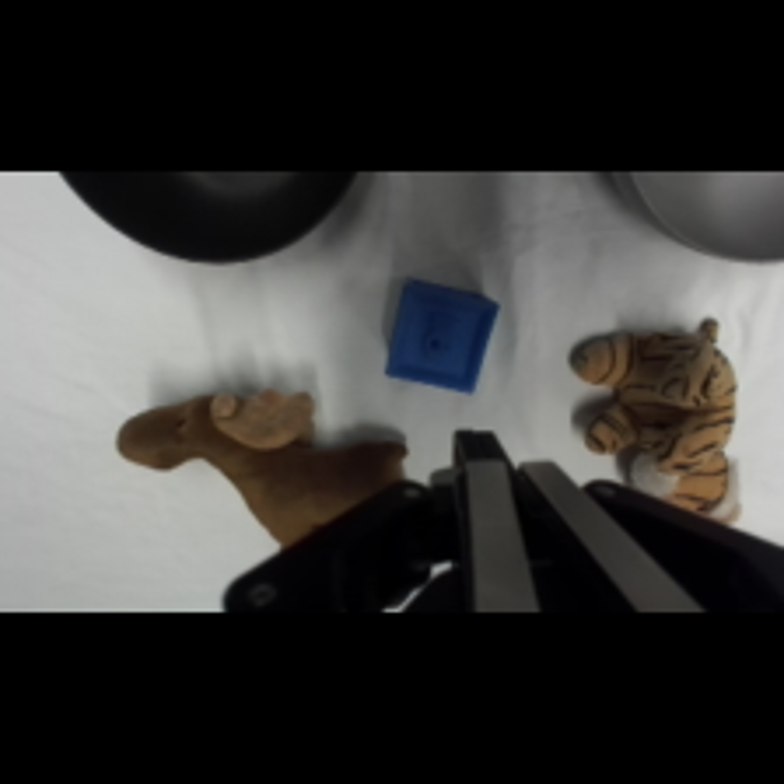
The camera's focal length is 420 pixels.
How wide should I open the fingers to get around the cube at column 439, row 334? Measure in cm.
5.6

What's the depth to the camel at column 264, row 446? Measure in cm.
26.3

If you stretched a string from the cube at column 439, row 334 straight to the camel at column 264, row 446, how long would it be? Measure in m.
0.128

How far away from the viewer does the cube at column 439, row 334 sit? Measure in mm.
251

